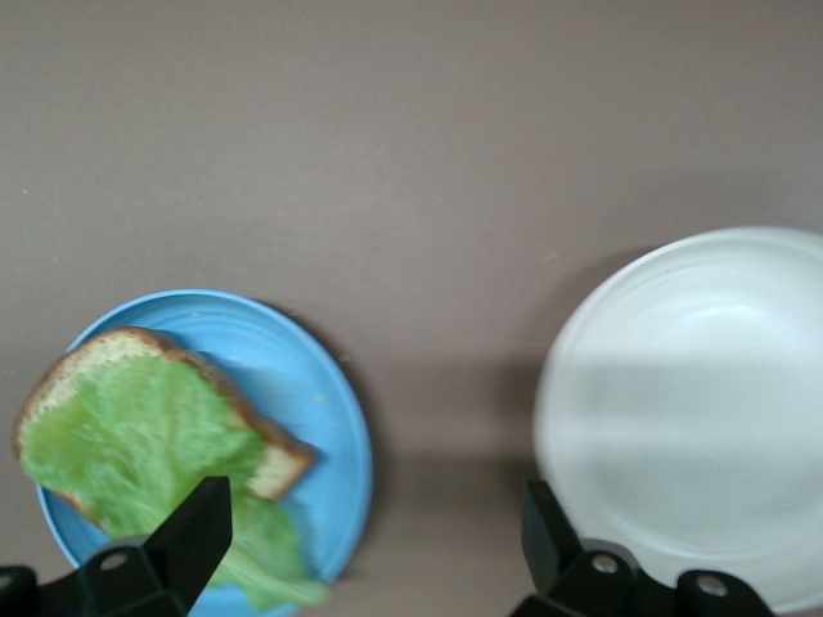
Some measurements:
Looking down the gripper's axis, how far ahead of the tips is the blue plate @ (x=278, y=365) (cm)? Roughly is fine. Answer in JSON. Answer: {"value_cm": 13}
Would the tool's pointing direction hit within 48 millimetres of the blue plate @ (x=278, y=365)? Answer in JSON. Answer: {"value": false}
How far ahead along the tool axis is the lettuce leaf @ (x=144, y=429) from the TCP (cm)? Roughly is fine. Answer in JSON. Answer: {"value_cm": 9}
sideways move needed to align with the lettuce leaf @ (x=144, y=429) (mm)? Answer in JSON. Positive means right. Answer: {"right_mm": -128}
